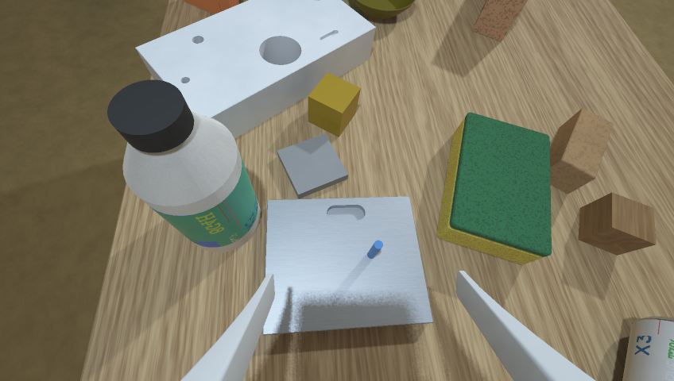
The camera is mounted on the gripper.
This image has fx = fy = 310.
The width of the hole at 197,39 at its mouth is 0.01 m.
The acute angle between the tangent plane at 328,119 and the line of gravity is 0 deg.
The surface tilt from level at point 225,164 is 58 deg.
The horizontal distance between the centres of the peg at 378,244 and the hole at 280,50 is 0.20 m.
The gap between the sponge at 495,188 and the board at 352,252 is 0.02 m.
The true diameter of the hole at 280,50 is 0.04 m.
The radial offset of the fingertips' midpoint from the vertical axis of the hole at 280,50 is 0.22 m.
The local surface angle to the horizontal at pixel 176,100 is 0 deg.
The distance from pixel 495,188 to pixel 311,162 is 0.15 m.
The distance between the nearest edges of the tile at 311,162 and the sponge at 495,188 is 0.08 m.
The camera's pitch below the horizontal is 64 deg.
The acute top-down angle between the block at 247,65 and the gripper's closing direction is 41 deg.
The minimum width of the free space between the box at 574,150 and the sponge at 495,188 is 0.01 m.
